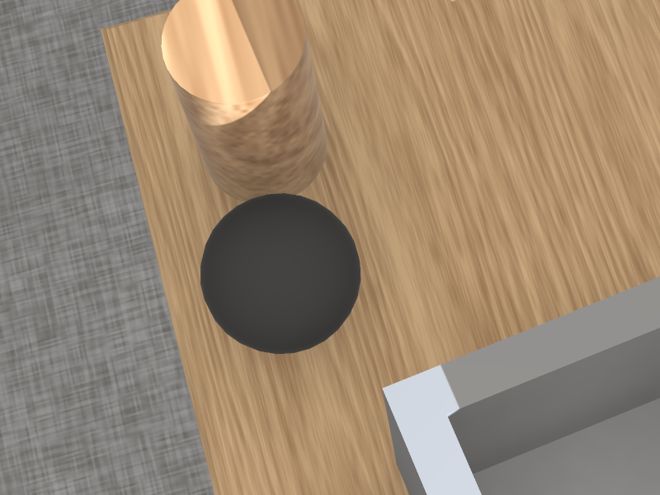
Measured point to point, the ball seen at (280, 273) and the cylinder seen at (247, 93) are 46 mm apart.
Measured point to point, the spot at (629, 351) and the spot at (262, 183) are 124 mm apart.
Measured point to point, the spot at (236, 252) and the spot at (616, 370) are 100 mm apart.
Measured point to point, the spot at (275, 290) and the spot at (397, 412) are 63 mm apart.
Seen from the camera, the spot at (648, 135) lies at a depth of 436 mm.
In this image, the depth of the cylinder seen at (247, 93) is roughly 378 mm.
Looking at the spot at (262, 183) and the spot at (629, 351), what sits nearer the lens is the spot at (629, 351).
